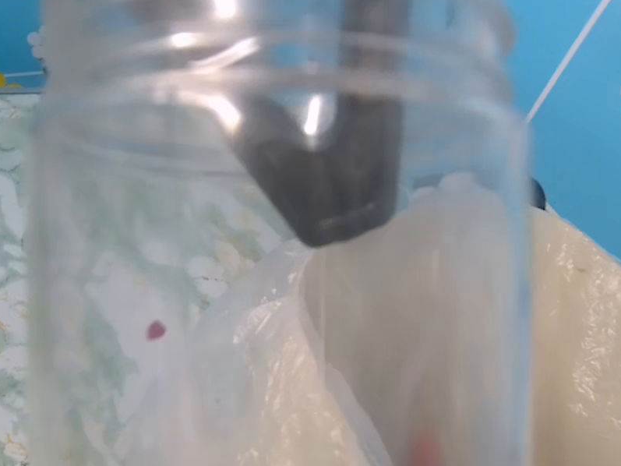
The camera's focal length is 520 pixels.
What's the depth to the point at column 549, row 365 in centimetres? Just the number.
30.4
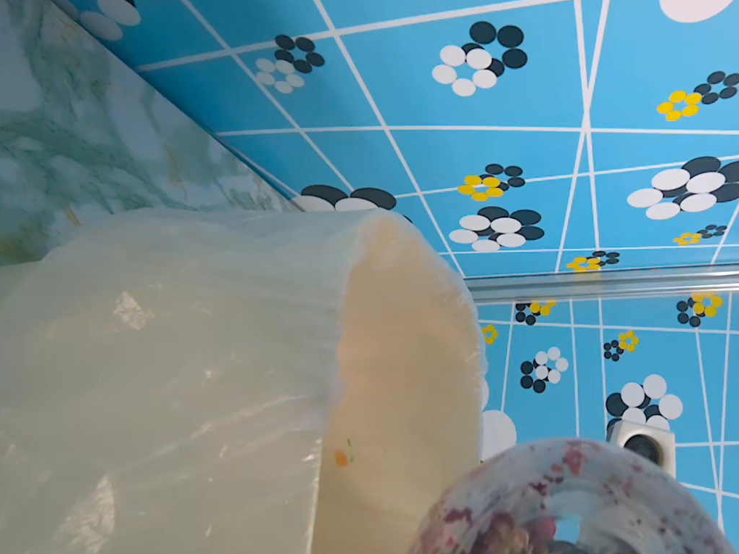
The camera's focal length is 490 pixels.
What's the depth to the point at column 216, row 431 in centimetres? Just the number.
15.2
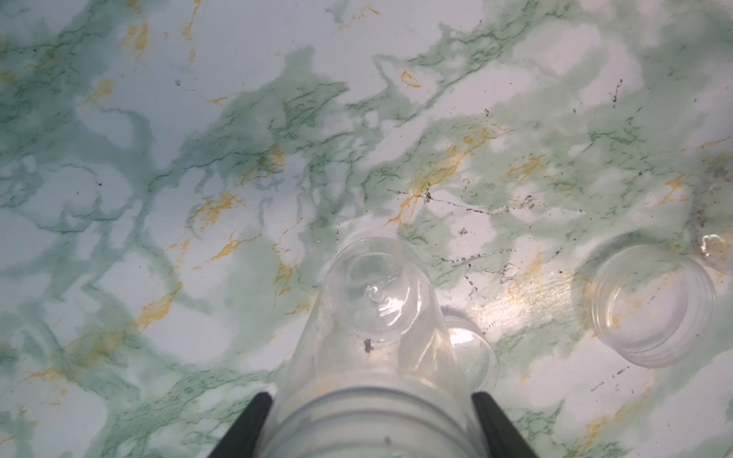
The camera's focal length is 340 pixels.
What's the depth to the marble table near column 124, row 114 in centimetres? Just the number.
18.4
